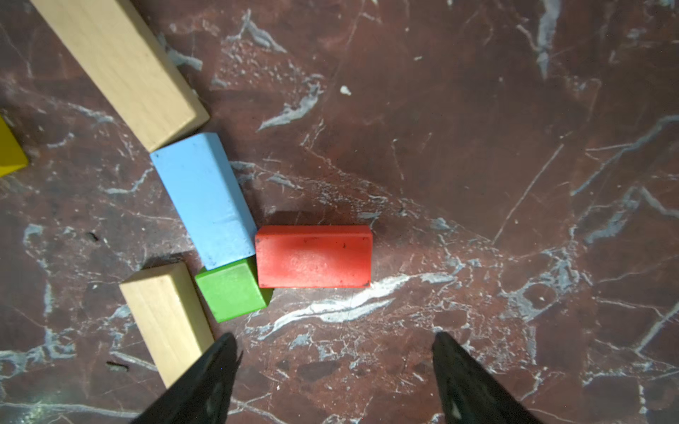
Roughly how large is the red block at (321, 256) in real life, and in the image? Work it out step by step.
Real size ≈ 6.0 cm
Edge pixels: (256, 257), (371, 256)
Size in pixels = √((371 − 256)² + (257 − 256)²) = 115 px
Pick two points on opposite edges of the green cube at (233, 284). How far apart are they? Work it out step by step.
Real size ≈ 2.8 cm
Edge pixels: (227, 264), (243, 314)
Size in pixels = √((243 − 227)² + (314 − 264)²) = 52 px
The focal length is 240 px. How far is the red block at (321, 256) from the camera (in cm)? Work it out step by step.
Depth = focal length × real size ÷ size in pixels = 240 × 6.0 ÷ 115 = 12.5 cm
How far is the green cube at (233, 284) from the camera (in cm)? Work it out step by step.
Depth = focal length × real size ÷ size in pixels = 240 × 2.8 ÷ 52 = 12.9 cm
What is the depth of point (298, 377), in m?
0.16
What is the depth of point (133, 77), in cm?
10.3
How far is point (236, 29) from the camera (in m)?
0.11
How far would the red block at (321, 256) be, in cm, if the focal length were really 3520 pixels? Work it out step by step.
Depth = focal length × real size ÷ size in pixels = 3520 × 6.0 ÷ 115 = 183.7 cm
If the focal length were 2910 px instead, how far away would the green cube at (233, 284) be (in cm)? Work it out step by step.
Depth = focal length × real size ÷ size in pixels = 2910 × 2.8 ÷ 52 = 156.7 cm
